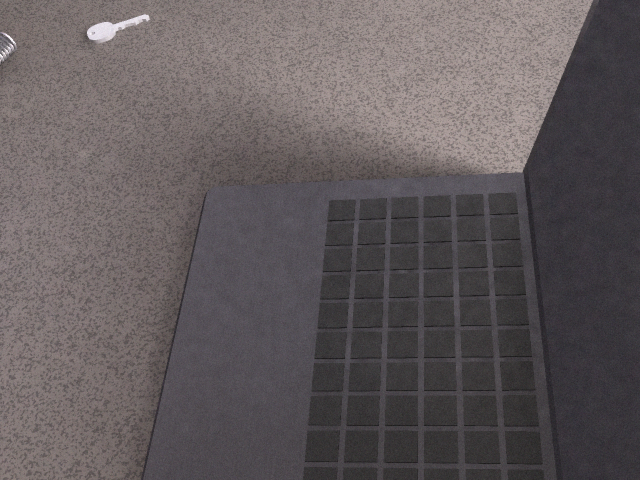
Prompt: The key seen at (110,29) — depth?
[1] 666 mm
[2] 1102 mm
[3] 403 mm
Response: 1

Prompt: In this photo, does pixel (52,241) lie less than 300 mm from the point the shot was taken from?
[1] No
[2] Yes
Response: 1

Prompt: How far from the camera would you say pixel (238,406) is?
[1] 183 mm
[2] 277 mm
[3] 121 mm
[4] 418 mm
Response: 4

Prompt: How far off is pixel (69,70) from whoever took this picture?
[1] 144 mm
[2] 645 mm
[3] 305 mm
Response: 2

Prompt: Which one is more distant from the lens: pixel (577,332) or pixel (392,214)?
[1] pixel (577,332)
[2] pixel (392,214)
Response: 2

Prompt: the depth at pixel (539,431)?
[1] 1512 mm
[2] 762 mm
[3] 384 mm
Response: 3

Prompt: How far back from the lens is pixel (261,85)?
[1] 1131 mm
[2] 597 mm
Response: 2

